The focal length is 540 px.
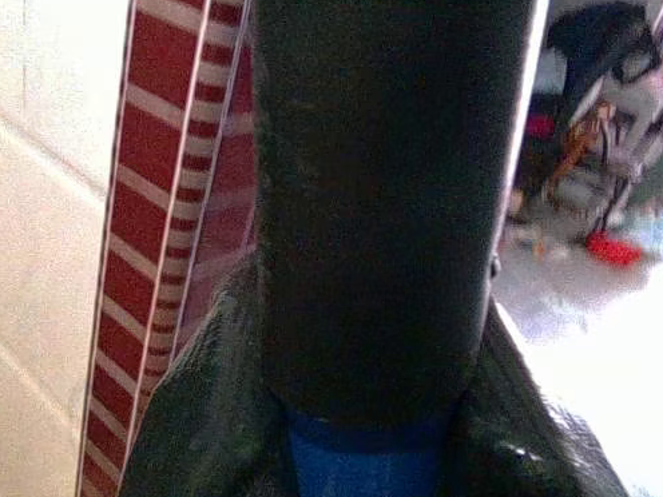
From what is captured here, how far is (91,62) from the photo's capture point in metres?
0.295

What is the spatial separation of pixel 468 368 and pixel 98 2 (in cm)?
29.3

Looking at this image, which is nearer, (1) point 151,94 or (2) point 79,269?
(1) point 151,94

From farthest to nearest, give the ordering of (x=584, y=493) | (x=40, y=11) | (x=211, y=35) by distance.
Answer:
(x=40, y=11)
(x=211, y=35)
(x=584, y=493)

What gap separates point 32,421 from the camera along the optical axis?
0.502 m

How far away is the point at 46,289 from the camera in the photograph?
0.410 meters

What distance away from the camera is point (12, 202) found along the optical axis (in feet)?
1.324

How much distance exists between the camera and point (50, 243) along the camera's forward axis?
0.386 meters

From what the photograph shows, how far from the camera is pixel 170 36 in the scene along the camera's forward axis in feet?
0.751

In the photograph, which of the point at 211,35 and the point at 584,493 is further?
the point at 211,35

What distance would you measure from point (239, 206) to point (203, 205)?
0.024 m

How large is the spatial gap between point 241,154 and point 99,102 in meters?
0.109

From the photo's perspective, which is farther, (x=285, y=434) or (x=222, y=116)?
(x=222, y=116)

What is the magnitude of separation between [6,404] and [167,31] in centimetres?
47.4

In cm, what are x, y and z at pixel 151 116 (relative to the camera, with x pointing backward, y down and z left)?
(-25.2, -6.3, 8.6)

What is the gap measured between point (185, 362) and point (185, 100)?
0.194 meters

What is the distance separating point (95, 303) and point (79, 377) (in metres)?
0.113

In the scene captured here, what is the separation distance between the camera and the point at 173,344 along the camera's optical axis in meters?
0.309

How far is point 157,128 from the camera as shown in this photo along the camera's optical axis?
25.2cm

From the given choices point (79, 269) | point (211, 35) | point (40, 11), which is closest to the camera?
point (211, 35)

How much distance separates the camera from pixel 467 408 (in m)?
0.063

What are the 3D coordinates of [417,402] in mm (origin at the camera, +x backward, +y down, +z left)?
(-60, 17, -9)

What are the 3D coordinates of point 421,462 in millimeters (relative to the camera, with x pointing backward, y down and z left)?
(-64, 25, -10)
